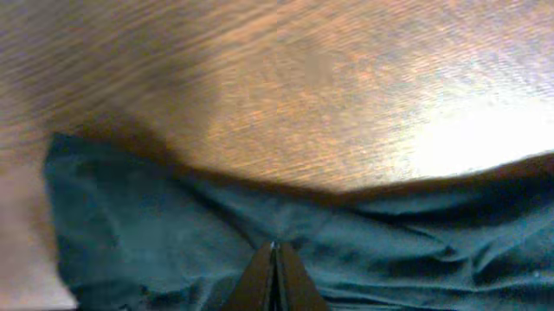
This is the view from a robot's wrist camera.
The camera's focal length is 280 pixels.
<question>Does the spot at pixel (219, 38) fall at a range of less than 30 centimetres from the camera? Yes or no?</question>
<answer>yes</answer>
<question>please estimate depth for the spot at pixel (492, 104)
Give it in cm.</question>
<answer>12.6 centimetres</answer>
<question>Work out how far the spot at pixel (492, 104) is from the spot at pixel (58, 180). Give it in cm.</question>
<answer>23.6 centimetres</answer>
